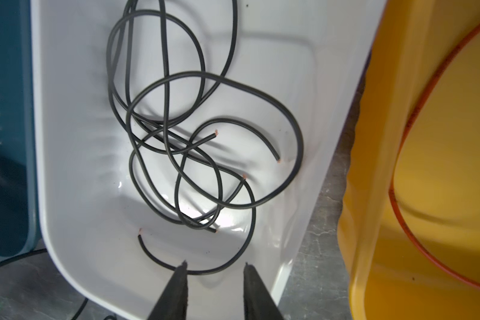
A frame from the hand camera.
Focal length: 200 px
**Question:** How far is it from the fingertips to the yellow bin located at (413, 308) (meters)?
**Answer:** 0.14

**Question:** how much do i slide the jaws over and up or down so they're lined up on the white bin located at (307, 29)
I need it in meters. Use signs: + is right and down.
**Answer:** 0.06, -0.10

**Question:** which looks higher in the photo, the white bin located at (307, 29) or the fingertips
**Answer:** the white bin located at (307, 29)

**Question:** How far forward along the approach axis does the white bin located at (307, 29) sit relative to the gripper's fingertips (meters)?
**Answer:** 0.09

